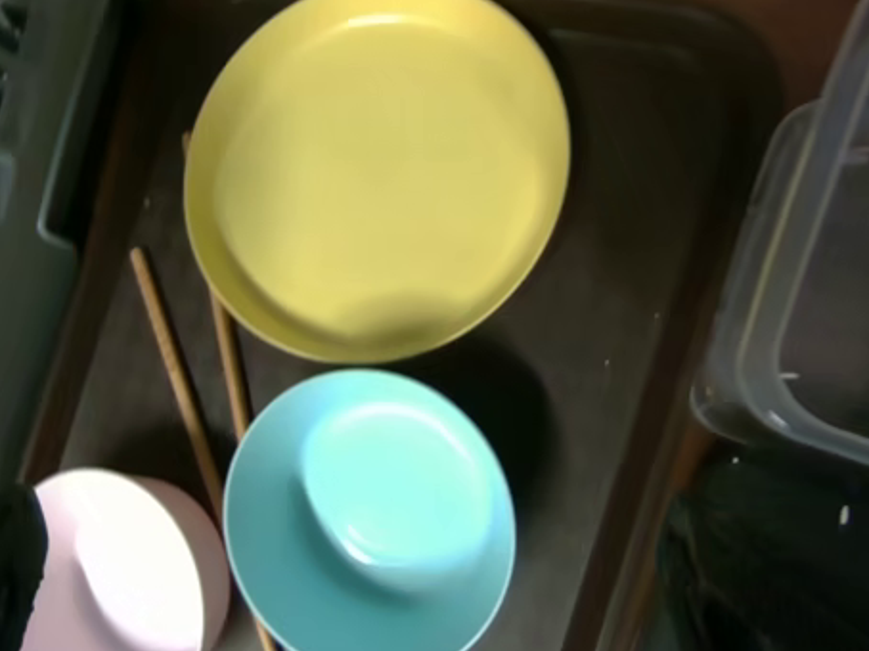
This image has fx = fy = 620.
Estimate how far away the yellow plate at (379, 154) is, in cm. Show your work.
Real size ≈ 18.6 cm
Edges: (186, 169), (567, 169)
Size in the image = 567 − 186 = 381 px
Distance = focal length × real size / size in the image = 620 × 18.6 / 381 = 30.3 cm
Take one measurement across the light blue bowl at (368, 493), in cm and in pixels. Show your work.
Real size ≈ 11.9 cm
Edges: (224, 516), (513, 516)
Size in the image = 513 − 224 = 289 px
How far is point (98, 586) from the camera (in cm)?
32.7
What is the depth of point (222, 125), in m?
0.322
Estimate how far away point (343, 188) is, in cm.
31.1
